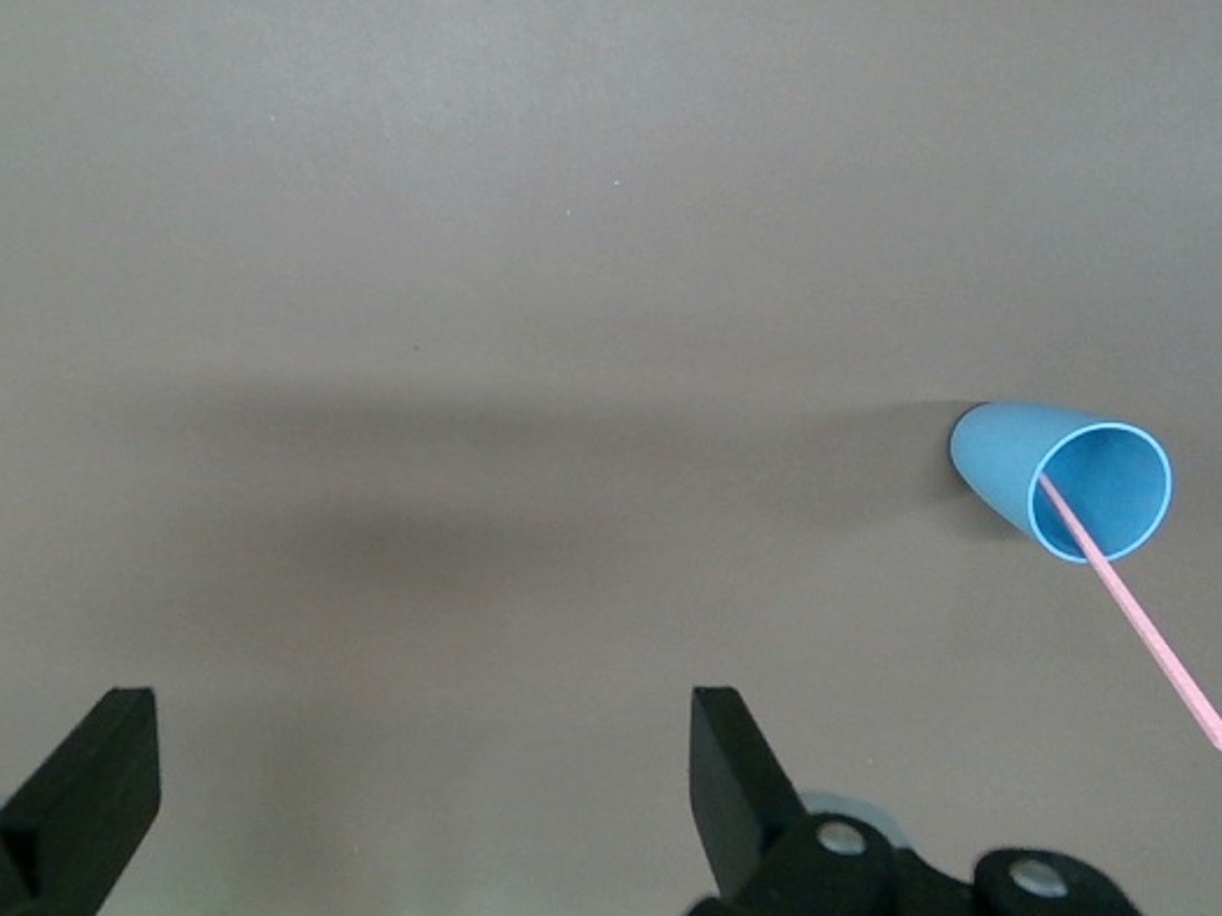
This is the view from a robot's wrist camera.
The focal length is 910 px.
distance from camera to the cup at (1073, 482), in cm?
53.4 cm

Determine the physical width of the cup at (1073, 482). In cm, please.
7.5 cm

